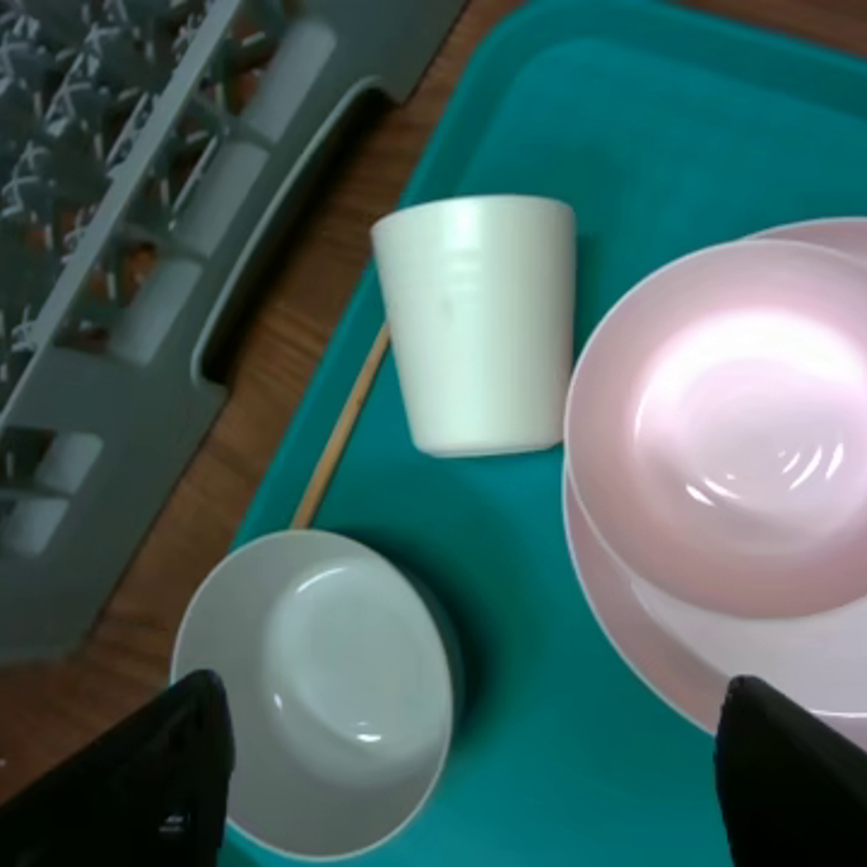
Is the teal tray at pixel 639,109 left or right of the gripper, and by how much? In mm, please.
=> right: 67 mm
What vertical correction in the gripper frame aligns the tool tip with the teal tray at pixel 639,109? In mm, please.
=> up: 59 mm
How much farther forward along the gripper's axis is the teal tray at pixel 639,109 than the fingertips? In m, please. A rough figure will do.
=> 0.27 m
